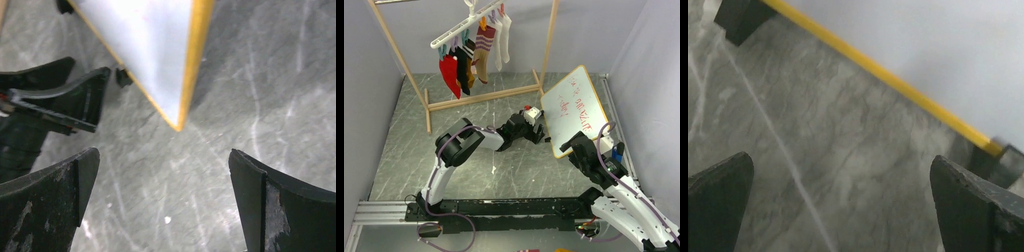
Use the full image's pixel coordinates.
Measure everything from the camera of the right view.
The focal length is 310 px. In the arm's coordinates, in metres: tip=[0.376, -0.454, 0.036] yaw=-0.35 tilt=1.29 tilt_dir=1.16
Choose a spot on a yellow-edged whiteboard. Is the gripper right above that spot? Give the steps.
Yellow-edged whiteboard: pixel (979, 34)
Spot straight below the gripper: (835, 165)
Error right in the picture ≈ 0.053 m
Error up in the picture ≈ 0.047 m
Picture right, in the arm's axes = (cos(yaw), sin(yaw)) = (cos(-0.35), sin(-0.35)) = (0.939, -0.343)
Picture up, in the arm's axes = (-sin(yaw), cos(yaw)) = (0.343, 0.939)
Move = error right × picture right + error up × picture up = 0.053 × (0.939, -0.343) + 0.047 × (0.343, 0.939) = (0.066, 0.026) m
New position = tip + move = (0.376, -0.454) + (0.066, 0.026) = (0.442, -0.428) m
Length of the move = √(0.066² + 0.026²) = 0.071 m
Lined up (within 0.02 m)? 0.071 ≥ 0.02, so no
